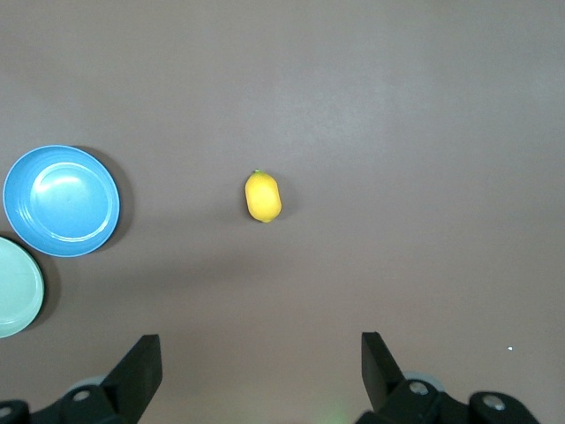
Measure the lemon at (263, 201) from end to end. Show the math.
Physical span ~ 9.1 cm
Edges: (257, 169), (267, 221)
Span in the image = sqrt((267 - 257)**2 + (221 - 169)**2) = 53 px
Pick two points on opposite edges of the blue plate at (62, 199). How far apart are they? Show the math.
Physical span ~ 19.8 cm
Edges: (61, 146), (61, 256)
Span in the image = 256 - 146 = 110 px
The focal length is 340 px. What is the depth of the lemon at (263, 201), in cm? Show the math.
Distance from the camera = focal length * physical span / span in the image = 340 * 9.1 / 53 = 58.4 cm
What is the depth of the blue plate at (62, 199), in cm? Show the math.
Distance from the camera = focal length * physical span / span in the image = 340 * 19.8 / 110 = 61.2 cm
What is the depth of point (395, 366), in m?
0.12
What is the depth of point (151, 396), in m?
0.14
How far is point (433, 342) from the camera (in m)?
0.69
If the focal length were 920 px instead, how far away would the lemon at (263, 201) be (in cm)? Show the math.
Distance from the camera = focal length * physical span / span in the image = 920 * 9.1 / 53 = 158.0 cm
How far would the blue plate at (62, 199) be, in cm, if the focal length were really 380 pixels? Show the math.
Distance from the camera = focal length * physical span / span in the image = 380 * 19.8 / 110 = 68.4 cm
